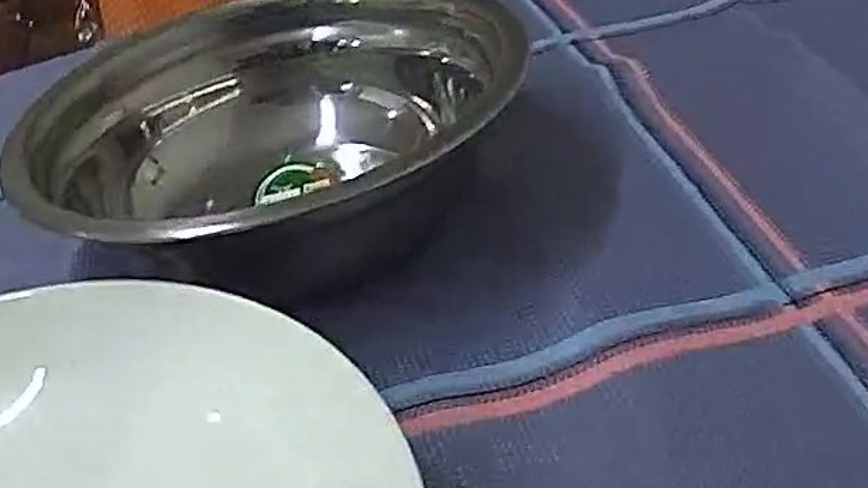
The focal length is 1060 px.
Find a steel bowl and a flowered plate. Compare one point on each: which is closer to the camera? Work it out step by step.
Steel bowl: at (273, 145), depth ~ 29.9 cm
Flowered plate: at (171, 450), depth ~ 21.4 cm
Depths: 21.4 < 29.9
Closer: flowered plate
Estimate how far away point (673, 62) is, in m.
0.33
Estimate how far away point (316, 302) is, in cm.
25.8
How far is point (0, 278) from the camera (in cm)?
30.0
